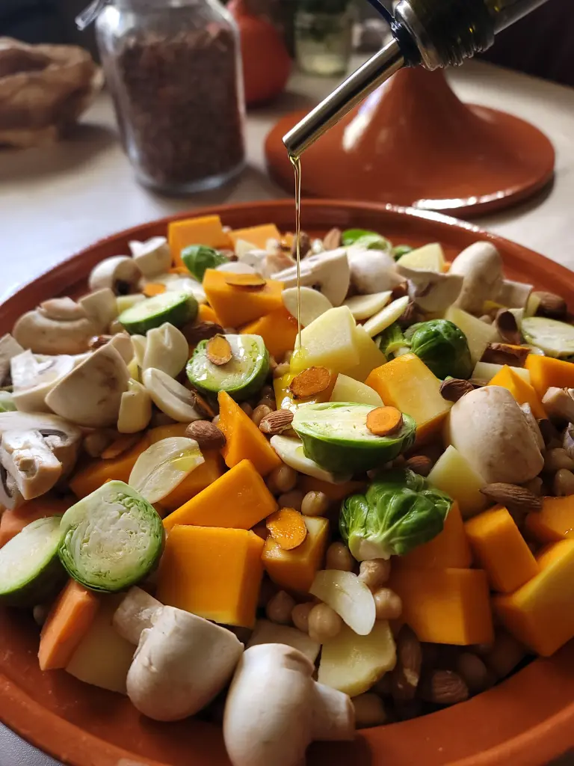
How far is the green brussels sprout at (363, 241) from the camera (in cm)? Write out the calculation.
Edge pixels: (341, 238), (391, 244)
True size ~ 2.9 cm
Size in the image = sqrt((391 - 341)**2 + (244 - 238)**2) = 50 px
Focal length ~ 630 px
Distance from the camera = focal length * true size / size in the image = 630 * 2.9 / 50 = 36.5 cm
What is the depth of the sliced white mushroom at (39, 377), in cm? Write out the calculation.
Edge pixels: (10, 366), (74, 366)
True size ~ 2.9 cm
Size in the image = 74 - 10 = 64 px
Distance from the camera = focal length * true size / size in the image = 630 * 2.9 / 64 = 28.5 cm
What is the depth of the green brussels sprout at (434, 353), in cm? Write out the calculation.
Edge pixels: (406, 344), (468, 344)
True size ~ 2.6 cm
Size in the image = 468 - 406 = 62 px
Distance from the camera = focal length * true size / size in the image = 630 * 2.6 / 62 = 26.4 cm
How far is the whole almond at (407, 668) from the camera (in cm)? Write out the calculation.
Edge pixels: (410, 629), (400, 701)
True size ~ 2.2 cm
Size in the image = sqrt((410 - 400)**2 + (701 - 629)**2) = 73 px
Distance from the camera = focal length * true size / size in the image = 630 * 2.2 / 73 = 19.0 cm
